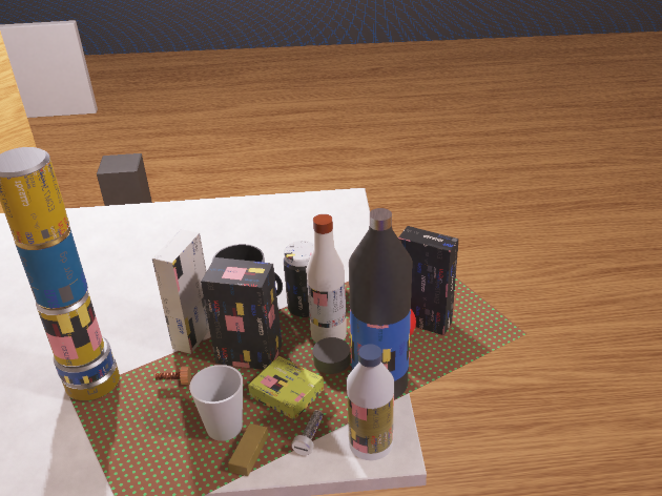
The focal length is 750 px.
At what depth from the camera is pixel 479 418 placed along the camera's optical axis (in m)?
1.974

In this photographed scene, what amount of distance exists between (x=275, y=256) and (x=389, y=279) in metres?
0.488

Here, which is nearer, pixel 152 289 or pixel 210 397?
pixel 210 397

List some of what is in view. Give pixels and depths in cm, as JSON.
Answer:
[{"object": "bolt", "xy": [180, 375], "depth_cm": 115.5}, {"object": "box", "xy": [242, 312], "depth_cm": 112.7}, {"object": "can", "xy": [73, 332], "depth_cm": 107.3}]

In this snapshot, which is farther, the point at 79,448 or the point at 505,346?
the point at 505,346

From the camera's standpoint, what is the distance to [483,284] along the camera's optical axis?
2.439 metres

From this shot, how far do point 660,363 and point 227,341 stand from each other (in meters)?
1.468

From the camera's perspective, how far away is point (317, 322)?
120.7cm

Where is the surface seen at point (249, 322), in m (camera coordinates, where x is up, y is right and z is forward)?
(-0.113, -0.124, 1.135)

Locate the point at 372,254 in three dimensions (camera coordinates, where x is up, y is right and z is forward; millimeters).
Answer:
(-9, 55, 988)

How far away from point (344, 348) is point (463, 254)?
1460 millimetres

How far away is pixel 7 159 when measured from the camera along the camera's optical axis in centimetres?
95.2

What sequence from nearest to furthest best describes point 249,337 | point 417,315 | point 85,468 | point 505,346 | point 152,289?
point 85,468, point 249,337, point 417,315, point 152,289, point 505,346

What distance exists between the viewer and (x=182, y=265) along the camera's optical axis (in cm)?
114.7

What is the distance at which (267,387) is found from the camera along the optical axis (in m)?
1.122

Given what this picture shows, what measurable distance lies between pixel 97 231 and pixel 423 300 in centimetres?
71.7

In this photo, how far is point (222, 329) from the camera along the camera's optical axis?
1157mm

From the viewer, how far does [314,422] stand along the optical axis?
1.069 meters
